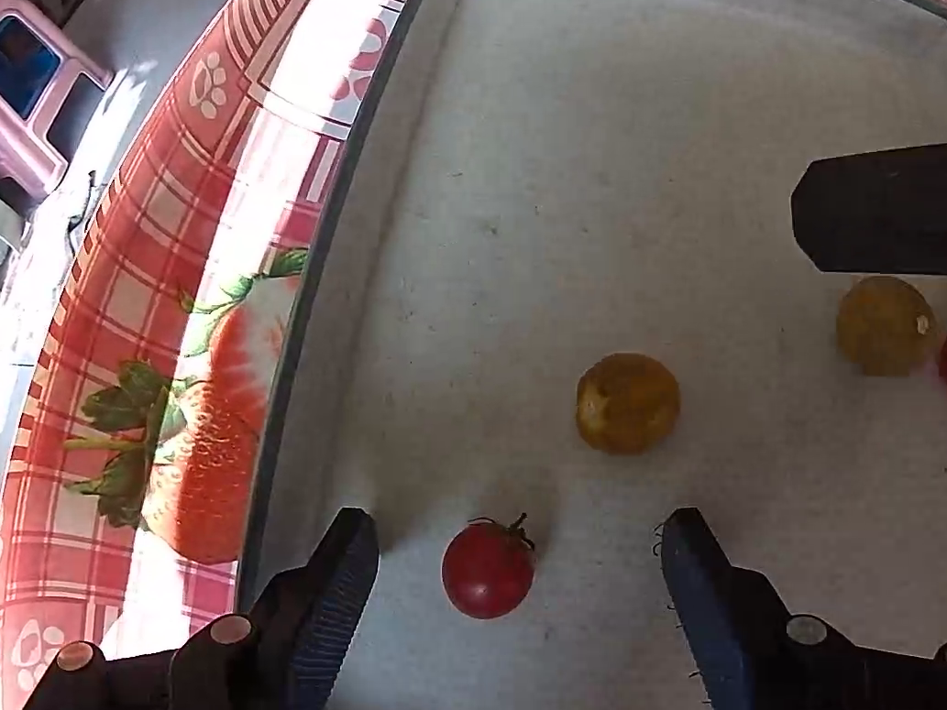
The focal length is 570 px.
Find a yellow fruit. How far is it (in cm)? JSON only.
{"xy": [887, 322], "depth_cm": 12.3}
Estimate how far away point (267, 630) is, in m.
0.074
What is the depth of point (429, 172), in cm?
16.0
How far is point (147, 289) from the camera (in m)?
0.118
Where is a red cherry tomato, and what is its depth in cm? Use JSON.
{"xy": [490, 558], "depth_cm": 11.4}
